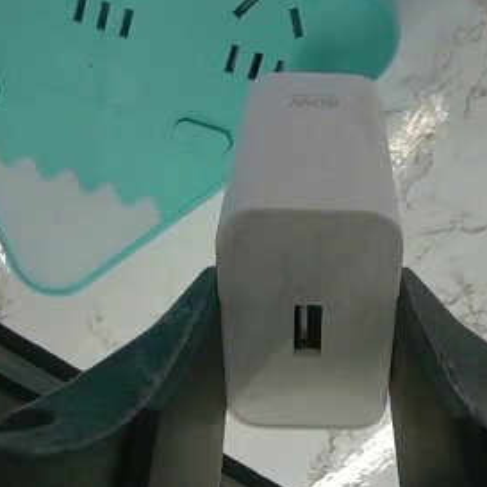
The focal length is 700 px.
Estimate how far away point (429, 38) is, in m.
0.21
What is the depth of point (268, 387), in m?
0.13
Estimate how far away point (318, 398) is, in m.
0.13
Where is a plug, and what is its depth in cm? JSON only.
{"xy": [311, 245], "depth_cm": 11.8}
